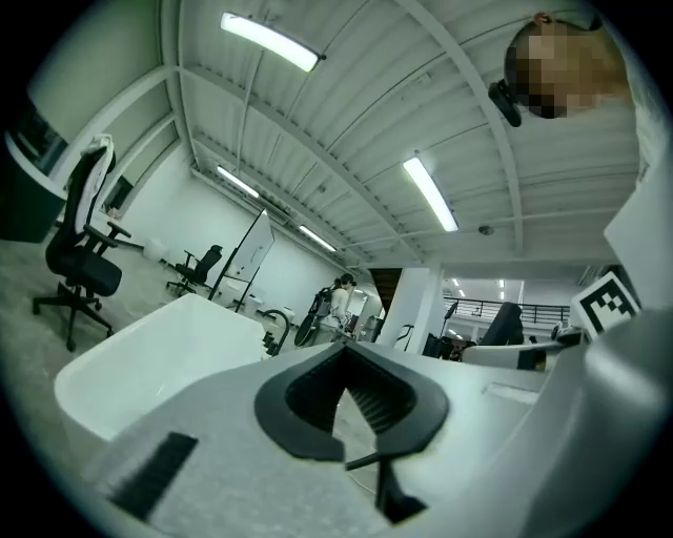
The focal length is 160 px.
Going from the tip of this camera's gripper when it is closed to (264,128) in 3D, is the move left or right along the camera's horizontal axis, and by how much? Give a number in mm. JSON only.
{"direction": "left", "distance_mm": 1195}

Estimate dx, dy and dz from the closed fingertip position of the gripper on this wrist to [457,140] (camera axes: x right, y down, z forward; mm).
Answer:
(1186, -1346, 1032)

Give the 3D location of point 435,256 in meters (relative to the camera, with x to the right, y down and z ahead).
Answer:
(1.965, -0.199, 3.011)

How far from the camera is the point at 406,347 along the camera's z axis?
298.6 centimetres

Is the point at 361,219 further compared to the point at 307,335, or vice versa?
the point at 361,219

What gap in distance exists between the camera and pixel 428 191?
1.56m

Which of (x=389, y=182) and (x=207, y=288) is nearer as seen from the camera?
(x=389, y=182)

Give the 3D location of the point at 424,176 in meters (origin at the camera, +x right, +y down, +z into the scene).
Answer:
(0.864, -0.941, 1.411)

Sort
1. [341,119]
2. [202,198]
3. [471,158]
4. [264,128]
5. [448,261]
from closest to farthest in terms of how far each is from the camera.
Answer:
1. [471,158]
2. [341,119]
3. [264,128]
4. [448,261]
5. [202,198]

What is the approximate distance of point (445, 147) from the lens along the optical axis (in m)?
1.28

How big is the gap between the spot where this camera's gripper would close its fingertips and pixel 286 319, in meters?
0.99

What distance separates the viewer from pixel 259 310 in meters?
4.24

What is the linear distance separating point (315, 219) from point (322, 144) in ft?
6.32

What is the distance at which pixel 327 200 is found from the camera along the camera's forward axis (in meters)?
3.04

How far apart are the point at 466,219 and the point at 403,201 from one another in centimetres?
100.7

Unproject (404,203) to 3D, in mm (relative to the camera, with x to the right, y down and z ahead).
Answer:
(995, -995, 2308)

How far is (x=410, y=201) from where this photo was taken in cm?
222.0

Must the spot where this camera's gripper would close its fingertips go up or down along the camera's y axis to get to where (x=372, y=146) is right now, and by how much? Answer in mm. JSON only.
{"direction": "up", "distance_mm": 1533}

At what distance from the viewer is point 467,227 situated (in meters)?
2.08

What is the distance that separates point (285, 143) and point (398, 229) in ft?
7.87

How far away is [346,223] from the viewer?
3533 millimetres

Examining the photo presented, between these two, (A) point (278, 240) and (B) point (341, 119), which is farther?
(A) point (278, 240)

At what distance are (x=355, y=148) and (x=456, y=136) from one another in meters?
1.20

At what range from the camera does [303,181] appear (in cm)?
276.7

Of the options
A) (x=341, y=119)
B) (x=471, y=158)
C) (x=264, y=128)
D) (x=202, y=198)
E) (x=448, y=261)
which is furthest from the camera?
(x=202, y=198)

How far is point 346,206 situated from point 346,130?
1.49 meters

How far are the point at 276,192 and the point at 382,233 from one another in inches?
98.14
